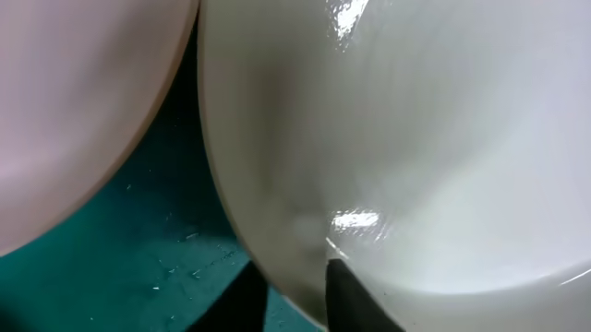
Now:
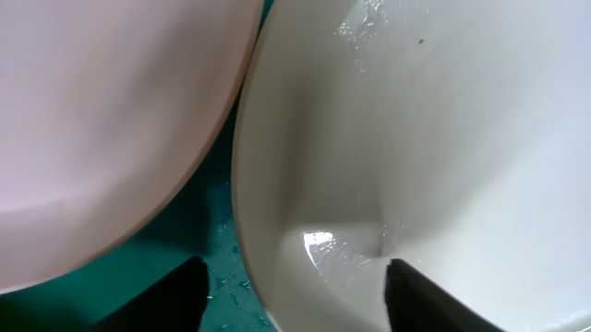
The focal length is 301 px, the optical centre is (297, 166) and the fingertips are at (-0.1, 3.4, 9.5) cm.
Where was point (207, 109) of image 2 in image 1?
[147, 84]
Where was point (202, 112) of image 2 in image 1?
[142, 87]
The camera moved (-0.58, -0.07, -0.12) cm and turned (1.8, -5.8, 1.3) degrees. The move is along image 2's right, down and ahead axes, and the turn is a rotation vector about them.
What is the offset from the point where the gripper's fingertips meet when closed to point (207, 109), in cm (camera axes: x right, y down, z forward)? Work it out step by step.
Match in image 1: (147, 84)
Lens distortion: small
Corrected for the turn = (147, 84) rotated by (-1.8, 5.8, -1.3) degrees = (183, 100)
Disparity in x = 183 - 207 = -24 px
Pixels from centre = 183 - 297 = -114 px
Depth = (focal length × move right - pixels from centre × move ahead) / disparity = (301 × (-0.58) - (-114) × (-0.12)) / (-24) = (-174.58 - 13.68) / (-24) = -188.26 / (-24) = 7.8 cm
Right of the camera = (x - centre x) × depth / focal length = (207 - 297) × 7.8 / 301 = -2.3 cm
Down from the camera = (y - centre y) × depth / focal length = (109 - 166) × 7.8 / 301 = -1.5 cm
From the fingertips = (right, down, depth) - fingertips = (-2.3, -1.5, 7.8) - (-0.1, 3.4, 9.5) = (-2.2, -4.9, -1.7) cm
Would closing now pinch that exact spot? no
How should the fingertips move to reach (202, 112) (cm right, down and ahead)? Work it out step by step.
Match in image 1: (142, 87)
Lens distortion: small
Corrected for the turn = (142, 87) rotated by (-1.8, 5.8, -1.3) degrees = (178, 103)
Disparity in x = 178 - 202 = -24 px
Pixels from centre = 178 - 297 = -119 px
Depth = (focal length × move right - pixels from centre × move ahead) / disparity = (301 × (-0.58) - (-119) × (-0.12)) / (-24) = (-174.58 - 14.28) / (-24) = -188.86 / (-24) = 7.9 cm
Right of the camera = (x - centre x) × depth / focal length = (202 - 297) × 7.9 / 301 = -2.5 cm
Down from the camera = (y - centre y) × depth / focal length = (112 - 166) × 7.9 / 301 = -1.4 cm
From the fingertips = (right, down, depth) - fingertips = (-2.5, -1.4, 7.9) - (-0.1, 3.4, 9.5) = (-2.4, -4.8, -1.6) cm
Would closing now pinch that exact spot? no
